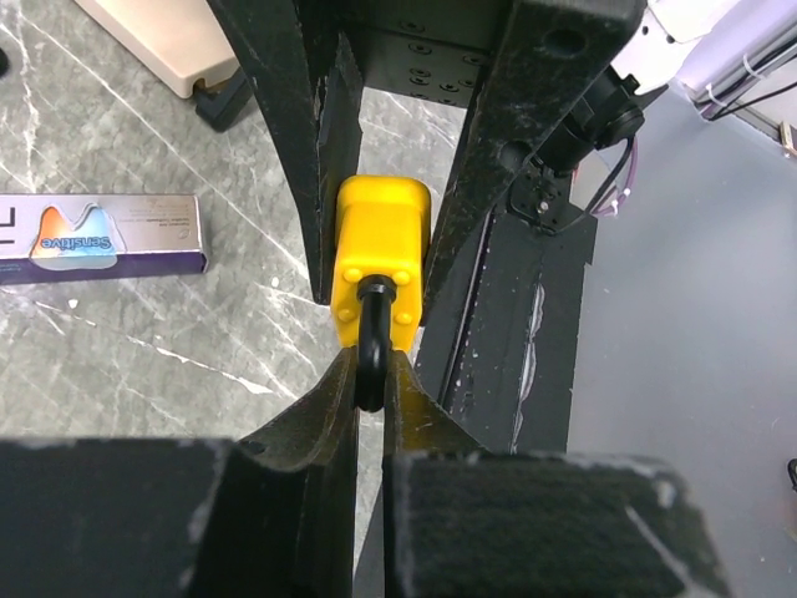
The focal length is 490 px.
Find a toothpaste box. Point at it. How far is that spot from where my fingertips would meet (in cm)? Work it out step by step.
Where the fingertips would meet: at (377, 360), depth ≈ 14.9 cm
Toothpaste box: at (56, 237), depth ≈ 31.7 cm
Forward = object depth − fingertip depth = 31.7 − 14.9 = 16.8 cm
Right of the fingertips ≈ -21.8 cm
Down from the fingertips ≈ -6.0 cm
Total distance = √(forward² + right² + down²) = √(16.8² + (-21.8)² + (-6.0)²) = 28.2 cm
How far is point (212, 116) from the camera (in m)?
0.412
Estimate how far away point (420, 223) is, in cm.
14.0
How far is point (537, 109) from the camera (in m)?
0.101
